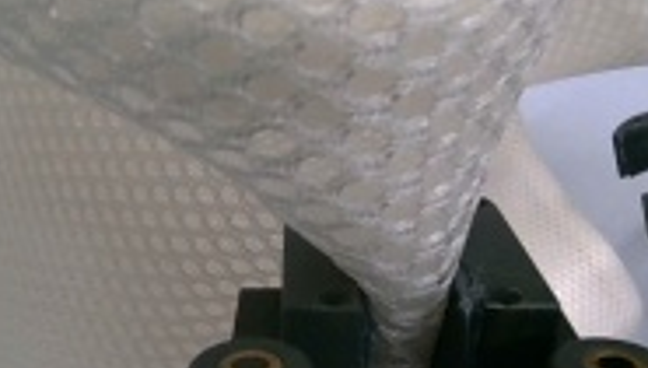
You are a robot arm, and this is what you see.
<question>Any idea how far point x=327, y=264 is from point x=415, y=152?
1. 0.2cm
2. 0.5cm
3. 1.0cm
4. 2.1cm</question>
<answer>4</answer>
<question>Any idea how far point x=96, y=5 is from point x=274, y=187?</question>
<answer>2.3cm</answer>
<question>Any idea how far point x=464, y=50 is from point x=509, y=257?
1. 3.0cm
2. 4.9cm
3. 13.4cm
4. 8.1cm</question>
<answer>1</answer>
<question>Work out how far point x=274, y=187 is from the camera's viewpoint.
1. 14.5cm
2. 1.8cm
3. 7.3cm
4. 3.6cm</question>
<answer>3</answer>
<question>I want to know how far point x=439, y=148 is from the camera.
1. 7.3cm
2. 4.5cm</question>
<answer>1</answer>
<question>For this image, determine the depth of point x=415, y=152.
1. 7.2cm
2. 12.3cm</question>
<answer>1</answer>
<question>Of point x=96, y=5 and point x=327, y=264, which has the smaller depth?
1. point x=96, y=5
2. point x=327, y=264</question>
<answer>1</answer>
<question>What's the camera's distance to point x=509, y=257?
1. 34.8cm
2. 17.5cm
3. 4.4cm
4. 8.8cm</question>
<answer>4</answer>
